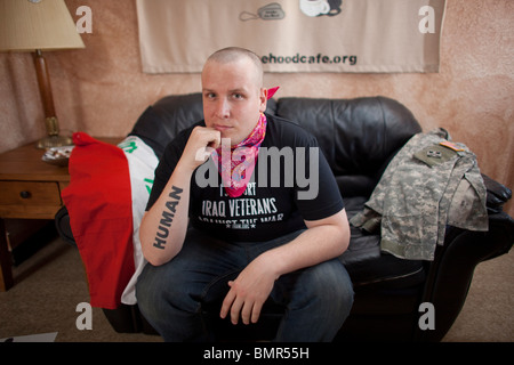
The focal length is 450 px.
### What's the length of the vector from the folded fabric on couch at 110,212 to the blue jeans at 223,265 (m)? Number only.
0.44

